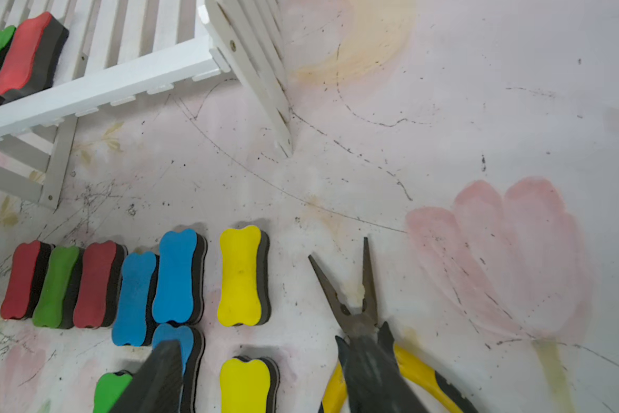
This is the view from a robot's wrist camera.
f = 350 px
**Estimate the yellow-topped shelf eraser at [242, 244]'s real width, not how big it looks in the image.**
4 cm.

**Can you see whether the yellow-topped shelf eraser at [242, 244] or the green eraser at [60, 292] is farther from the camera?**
The green eraser.

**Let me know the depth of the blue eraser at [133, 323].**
30 cm.

